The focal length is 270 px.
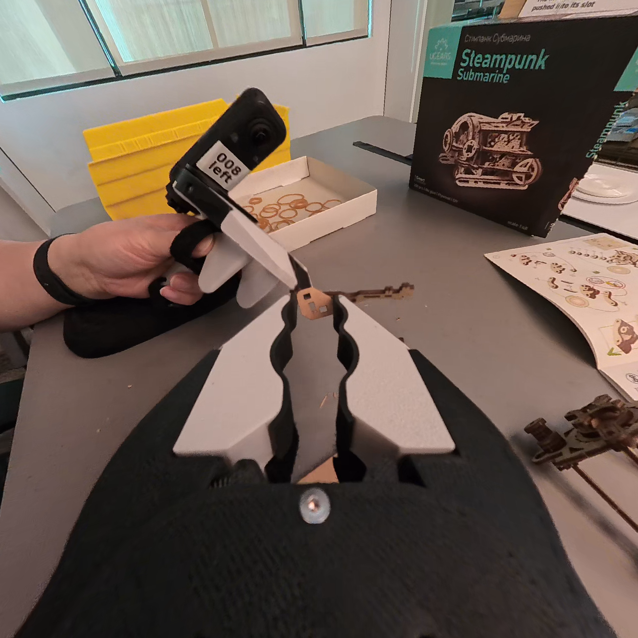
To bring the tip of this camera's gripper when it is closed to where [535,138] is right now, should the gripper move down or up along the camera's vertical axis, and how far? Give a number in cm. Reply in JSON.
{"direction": "up", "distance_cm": 16.4}

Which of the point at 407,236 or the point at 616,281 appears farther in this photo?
the point at 407,236

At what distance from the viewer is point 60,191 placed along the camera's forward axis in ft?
6.737

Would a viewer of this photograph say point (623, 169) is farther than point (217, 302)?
Yes

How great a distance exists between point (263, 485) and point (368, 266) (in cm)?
27.5

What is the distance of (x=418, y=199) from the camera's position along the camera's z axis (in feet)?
1.288

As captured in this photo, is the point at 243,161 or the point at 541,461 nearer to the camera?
the point at 541,461

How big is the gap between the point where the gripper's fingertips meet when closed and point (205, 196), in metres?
0.101

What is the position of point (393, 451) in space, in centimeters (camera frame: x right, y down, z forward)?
(1.8, 3.1, 6.4)

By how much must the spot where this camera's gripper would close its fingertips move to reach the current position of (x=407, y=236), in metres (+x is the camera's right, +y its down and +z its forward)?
(0.113, -0.091, 0.182)

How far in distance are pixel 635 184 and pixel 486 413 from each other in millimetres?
418

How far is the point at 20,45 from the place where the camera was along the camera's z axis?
5.379 feet

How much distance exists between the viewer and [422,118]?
0.344m

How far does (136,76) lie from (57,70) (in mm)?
450

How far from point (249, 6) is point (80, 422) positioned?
3.129 m

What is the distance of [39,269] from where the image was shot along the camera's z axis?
9.26 inches

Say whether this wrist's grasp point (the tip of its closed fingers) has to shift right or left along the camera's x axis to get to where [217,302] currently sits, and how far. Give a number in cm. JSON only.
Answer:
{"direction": "left", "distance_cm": 10.4}

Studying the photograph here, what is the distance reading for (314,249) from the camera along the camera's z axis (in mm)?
336

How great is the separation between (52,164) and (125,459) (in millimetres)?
2918

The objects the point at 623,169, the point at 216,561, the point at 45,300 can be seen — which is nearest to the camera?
the point at 216,561

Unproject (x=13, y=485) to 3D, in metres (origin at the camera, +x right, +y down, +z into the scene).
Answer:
(-0.210, 0.115, 0.184)

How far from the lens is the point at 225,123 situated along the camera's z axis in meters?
0.217

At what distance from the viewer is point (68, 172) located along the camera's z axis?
2.018 meters

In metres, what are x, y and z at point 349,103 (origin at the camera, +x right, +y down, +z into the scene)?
(0.320, -2.272, 2.818)

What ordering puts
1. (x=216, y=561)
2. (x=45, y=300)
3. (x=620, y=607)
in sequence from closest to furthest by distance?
(x=216, y=561), (x=620, y=607), (x=45, y=300)

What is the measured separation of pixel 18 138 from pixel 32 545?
281.6 centimetres

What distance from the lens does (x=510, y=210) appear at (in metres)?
0.314
